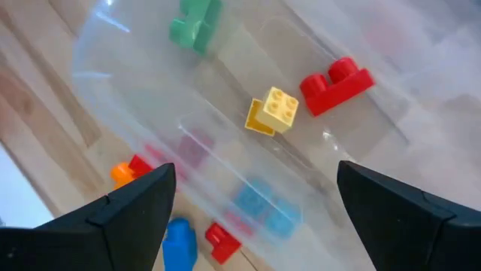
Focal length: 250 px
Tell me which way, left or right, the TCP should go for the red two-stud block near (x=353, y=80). right
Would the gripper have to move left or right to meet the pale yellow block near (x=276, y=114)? right
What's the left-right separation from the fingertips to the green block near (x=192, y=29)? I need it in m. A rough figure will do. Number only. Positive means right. -0.06
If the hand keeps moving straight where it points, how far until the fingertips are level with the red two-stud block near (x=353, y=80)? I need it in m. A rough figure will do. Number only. 0.14
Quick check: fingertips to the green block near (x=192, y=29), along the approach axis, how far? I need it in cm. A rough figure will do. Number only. 18
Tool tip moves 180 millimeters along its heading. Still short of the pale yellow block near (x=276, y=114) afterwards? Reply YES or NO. NO
